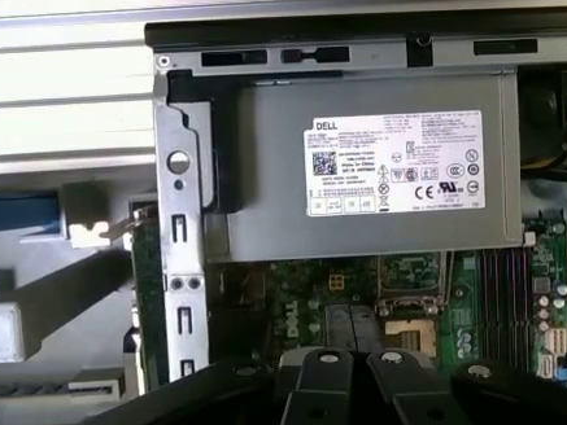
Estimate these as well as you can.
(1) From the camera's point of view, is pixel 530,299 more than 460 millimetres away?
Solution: Nope
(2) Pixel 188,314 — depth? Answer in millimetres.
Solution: 215 millimetres
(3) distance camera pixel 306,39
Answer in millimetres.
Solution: 206 millimetres
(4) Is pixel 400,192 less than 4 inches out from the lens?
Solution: Nope
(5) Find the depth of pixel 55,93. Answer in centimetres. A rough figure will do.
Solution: 38 centimetres
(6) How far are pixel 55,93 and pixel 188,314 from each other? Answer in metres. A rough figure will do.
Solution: 0.25 metres
